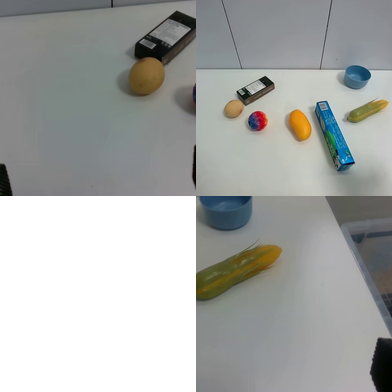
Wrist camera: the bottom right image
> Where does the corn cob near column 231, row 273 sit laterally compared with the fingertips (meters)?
Left: 0.062 m.
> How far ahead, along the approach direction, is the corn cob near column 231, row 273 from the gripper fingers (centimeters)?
31.4 cm.
